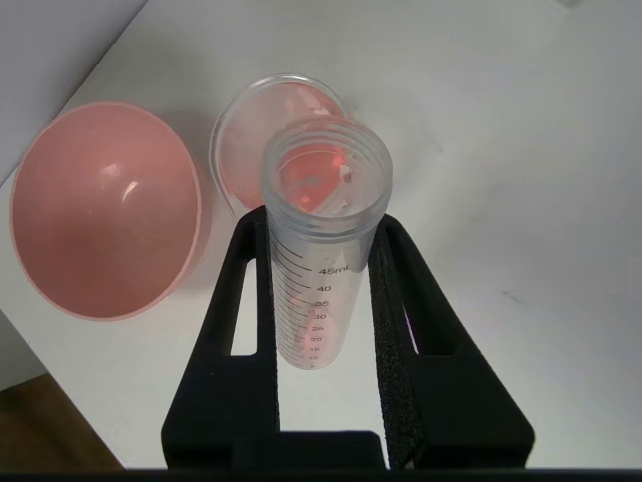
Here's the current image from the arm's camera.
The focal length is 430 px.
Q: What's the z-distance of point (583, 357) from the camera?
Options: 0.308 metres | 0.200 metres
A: 0.308 metres
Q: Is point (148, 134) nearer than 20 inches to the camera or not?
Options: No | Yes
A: Yes
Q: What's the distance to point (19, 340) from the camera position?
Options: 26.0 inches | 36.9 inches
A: 26.0 inches
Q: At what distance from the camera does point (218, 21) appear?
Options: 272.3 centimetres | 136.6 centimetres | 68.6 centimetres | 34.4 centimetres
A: 34.4 centimetres
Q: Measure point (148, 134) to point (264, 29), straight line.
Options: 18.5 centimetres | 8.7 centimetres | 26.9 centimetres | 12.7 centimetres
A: 12.7 centimetres
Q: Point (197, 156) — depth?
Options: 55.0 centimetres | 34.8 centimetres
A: 34.8 centimetres
